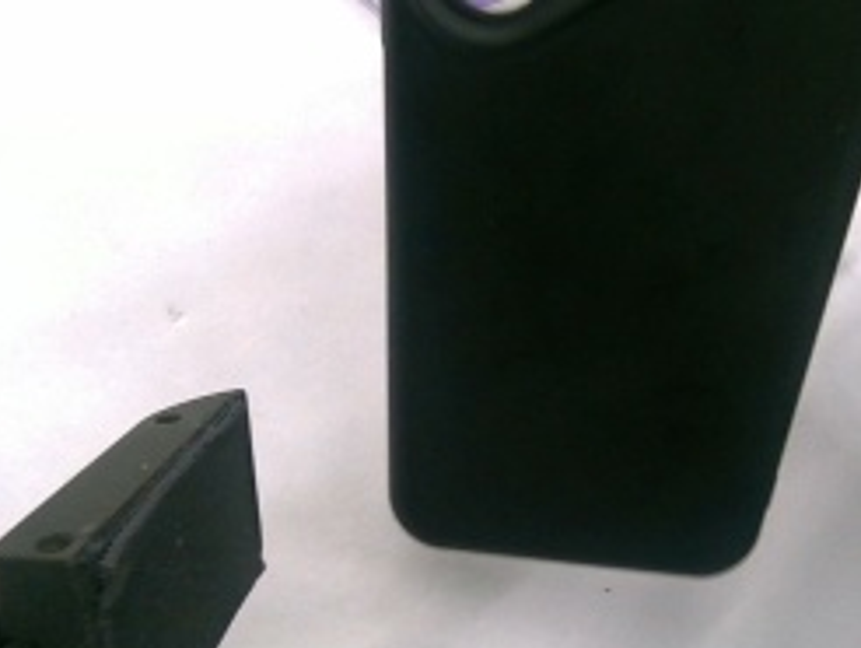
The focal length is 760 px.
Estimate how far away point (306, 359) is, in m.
0.214
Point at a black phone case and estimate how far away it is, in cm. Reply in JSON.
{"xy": [631, 134], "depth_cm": 11.5}
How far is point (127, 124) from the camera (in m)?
0.238
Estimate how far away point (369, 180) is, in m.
0.261
